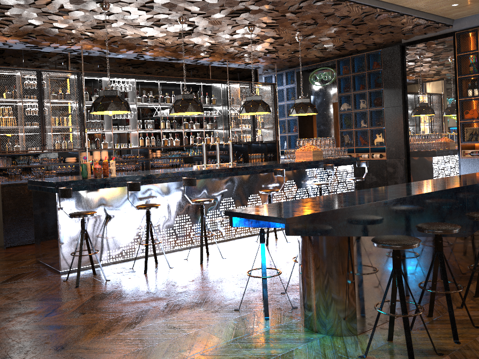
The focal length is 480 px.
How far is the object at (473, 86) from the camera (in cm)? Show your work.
Opposite edges: (472, 78), (473, 96)
Physical span: about 36.5 cm
Apparent span = sqrt((473 - 472)^2 + (96 - 78)^2) = 18 px
Depth = focal length * physical span / apparent span = 480 * 36.5 / 18 = 973.3 cm
